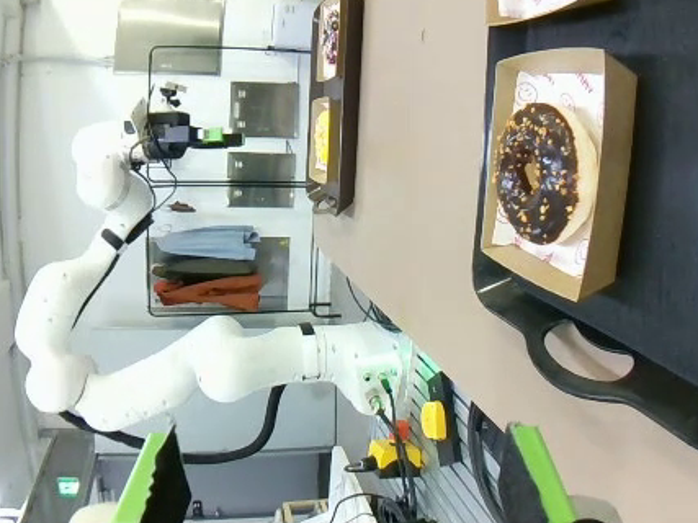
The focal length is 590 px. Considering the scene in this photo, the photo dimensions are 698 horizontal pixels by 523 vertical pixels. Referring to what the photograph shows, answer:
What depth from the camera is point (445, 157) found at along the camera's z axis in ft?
1.982

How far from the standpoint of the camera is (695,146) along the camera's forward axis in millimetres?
270

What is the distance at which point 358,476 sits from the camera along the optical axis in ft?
4.143

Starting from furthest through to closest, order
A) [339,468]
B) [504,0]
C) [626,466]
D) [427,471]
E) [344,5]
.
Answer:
[339,468], [427,471], [344,5], [504,0], [626,466]

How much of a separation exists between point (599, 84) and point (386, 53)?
51.4 cm

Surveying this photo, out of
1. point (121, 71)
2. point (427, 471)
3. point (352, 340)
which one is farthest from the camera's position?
point (121, 71)

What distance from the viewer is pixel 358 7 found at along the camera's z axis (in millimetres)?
876

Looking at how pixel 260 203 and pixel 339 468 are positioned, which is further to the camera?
pixel 260 203

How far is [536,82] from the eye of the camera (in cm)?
37.5

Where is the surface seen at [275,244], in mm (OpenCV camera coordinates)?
(-596, -140, 4795)

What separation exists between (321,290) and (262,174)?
1069 mm

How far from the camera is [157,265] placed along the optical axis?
459.2cm

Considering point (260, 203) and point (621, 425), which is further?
point (260, 203)

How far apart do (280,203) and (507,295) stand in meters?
4.412

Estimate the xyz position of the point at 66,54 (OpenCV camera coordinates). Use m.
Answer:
(-2.283, -1.700, 4.253)

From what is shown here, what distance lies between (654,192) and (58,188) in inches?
188.07

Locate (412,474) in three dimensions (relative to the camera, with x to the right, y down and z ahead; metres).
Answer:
(0.118, 0.388, 1.032)

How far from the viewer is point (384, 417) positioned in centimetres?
107.9

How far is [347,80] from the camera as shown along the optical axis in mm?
899

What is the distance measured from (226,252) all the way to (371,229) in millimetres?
3991

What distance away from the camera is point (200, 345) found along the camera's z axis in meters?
1.062

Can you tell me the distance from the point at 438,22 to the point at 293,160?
13.899ft

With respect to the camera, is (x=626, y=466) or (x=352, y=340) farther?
(x=352, y=340)
